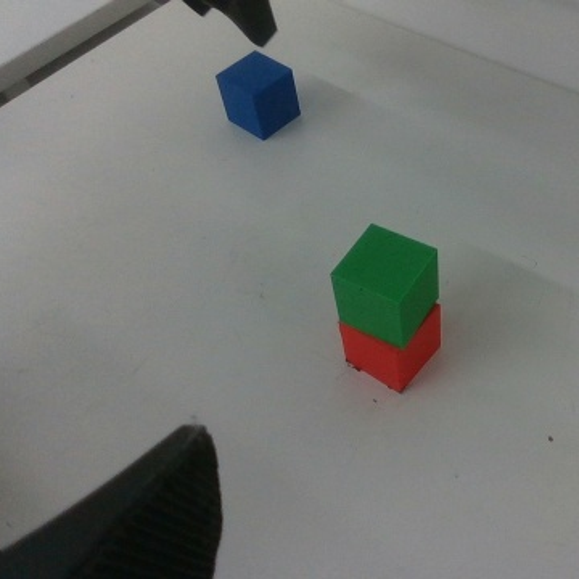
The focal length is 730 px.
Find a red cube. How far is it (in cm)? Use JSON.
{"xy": [390, 362], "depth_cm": 49.4}
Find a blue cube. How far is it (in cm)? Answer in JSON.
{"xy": [254, 81], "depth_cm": 65.1}
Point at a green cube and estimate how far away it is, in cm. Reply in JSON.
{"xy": [386, 272], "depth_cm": 45.1}
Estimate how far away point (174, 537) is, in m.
0.10
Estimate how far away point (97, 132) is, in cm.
69.8
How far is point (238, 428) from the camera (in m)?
0.50
